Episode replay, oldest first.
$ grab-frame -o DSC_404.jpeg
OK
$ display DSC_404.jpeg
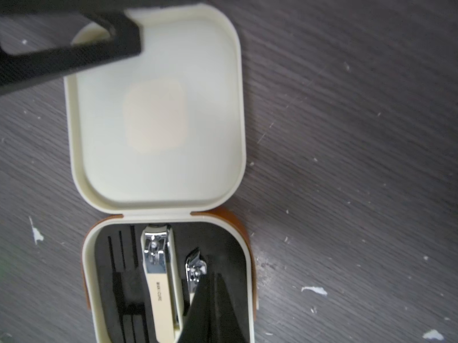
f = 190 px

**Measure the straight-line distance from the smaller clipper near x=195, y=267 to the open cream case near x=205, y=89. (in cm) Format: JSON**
{"answer_cm": 10.4}

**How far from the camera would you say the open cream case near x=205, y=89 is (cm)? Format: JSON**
{"answer_cm": 11.3}

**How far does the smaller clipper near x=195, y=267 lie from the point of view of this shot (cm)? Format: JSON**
{"answer_cm": 12.3}

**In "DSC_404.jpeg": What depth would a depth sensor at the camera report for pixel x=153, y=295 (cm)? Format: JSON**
{"answer_cm": 12.3}

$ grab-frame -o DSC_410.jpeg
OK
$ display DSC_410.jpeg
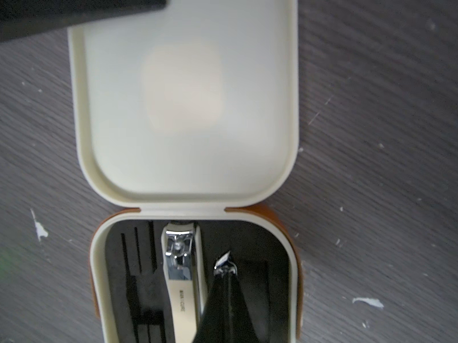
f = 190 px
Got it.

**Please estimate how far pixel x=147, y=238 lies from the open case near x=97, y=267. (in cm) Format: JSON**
{"answer_cm": 3.7}

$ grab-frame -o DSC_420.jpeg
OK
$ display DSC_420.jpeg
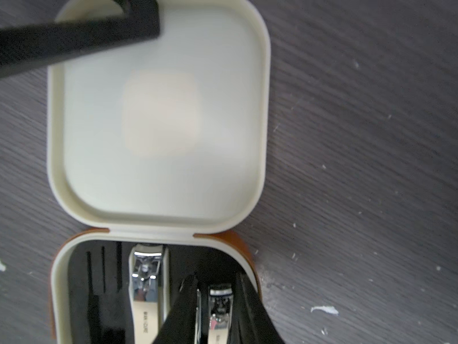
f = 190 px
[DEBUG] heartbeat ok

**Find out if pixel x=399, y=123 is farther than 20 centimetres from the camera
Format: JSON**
{"answer": false}

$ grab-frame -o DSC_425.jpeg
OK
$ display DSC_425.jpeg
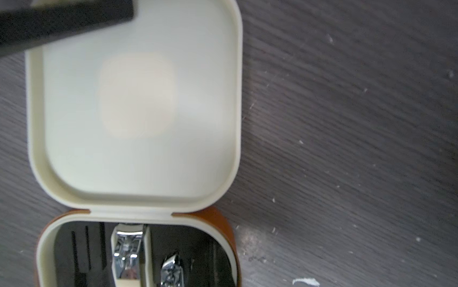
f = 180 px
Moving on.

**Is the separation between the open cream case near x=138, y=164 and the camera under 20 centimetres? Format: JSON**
{"answer": true}

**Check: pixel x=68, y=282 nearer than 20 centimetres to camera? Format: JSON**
{"answer": true}

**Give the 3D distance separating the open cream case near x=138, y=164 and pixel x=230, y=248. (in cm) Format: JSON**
{"answer_cm": 6.0}

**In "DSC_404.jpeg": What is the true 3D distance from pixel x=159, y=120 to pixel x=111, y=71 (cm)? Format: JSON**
{"answer_cm": 4.0}

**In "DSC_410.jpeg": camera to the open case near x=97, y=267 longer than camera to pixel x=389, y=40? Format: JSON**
{"answer": true}

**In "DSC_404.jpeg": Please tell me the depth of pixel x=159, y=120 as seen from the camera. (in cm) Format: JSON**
{"answer_cm": 11.6}

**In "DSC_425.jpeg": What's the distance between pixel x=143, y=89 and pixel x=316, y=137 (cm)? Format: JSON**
{"answer_cm": 9.1}

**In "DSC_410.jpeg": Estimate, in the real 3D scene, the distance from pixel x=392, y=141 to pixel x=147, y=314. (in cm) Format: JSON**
{"answer_cm": 15.8}

